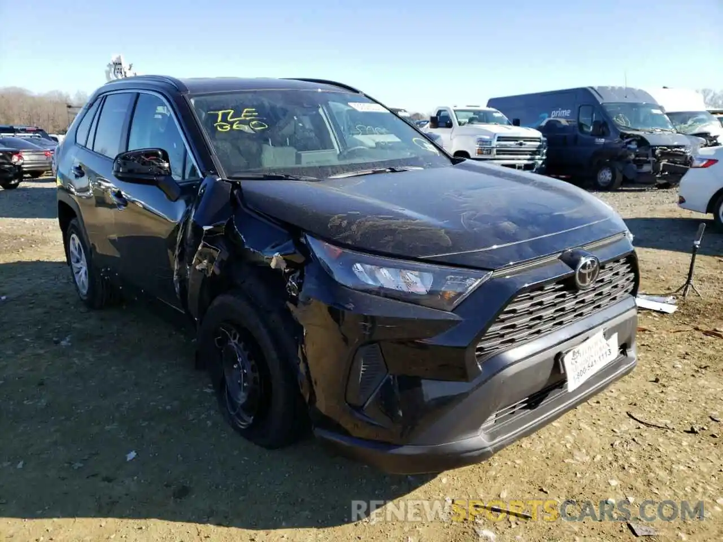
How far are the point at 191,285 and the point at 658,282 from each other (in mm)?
4538

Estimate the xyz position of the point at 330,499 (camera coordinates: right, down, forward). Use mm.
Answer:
(-141, 1031, 2621)

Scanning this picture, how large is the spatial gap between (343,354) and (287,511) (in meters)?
0.84

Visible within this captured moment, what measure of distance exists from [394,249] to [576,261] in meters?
0.79

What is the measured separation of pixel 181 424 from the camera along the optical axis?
3236 mm

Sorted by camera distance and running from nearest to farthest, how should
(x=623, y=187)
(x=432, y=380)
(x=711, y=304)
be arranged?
(x=432, y=380)
(x=711, y=304)
(x=623, y=187)

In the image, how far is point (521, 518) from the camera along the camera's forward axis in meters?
2.49

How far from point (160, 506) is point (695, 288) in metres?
4.87

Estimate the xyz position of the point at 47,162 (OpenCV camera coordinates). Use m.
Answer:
(-9.09, -3.15, 16.83)

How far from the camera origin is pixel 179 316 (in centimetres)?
348

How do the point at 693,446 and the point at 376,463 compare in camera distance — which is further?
the point at 693,446

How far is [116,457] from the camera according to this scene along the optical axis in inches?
116

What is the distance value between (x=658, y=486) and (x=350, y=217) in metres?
1.87

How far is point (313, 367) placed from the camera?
7.69 ft

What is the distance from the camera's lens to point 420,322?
2125 mm

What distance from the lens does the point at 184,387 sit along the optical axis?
368 centimetres

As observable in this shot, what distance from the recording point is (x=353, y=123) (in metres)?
3.81

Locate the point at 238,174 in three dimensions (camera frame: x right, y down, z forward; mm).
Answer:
(-635, -501, 3002)

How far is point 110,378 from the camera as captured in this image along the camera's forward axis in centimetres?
383

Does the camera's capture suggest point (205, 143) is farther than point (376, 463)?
Yes

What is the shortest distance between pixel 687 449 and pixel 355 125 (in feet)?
8.69

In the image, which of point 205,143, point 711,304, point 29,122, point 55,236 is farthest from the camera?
point 29,122
